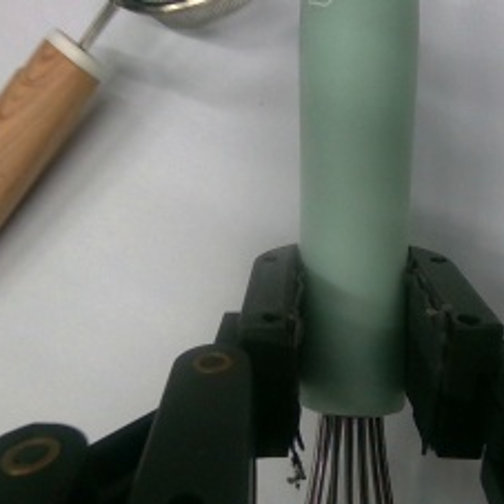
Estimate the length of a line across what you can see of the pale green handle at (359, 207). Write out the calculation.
Physical size ≈ 2.0 cm
Edges: (303, 207), (407, 207)
Size in pixels = 407 − 303 = 104 px
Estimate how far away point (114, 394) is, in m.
0.15
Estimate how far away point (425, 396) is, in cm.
8.2
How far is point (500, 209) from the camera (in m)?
0.14
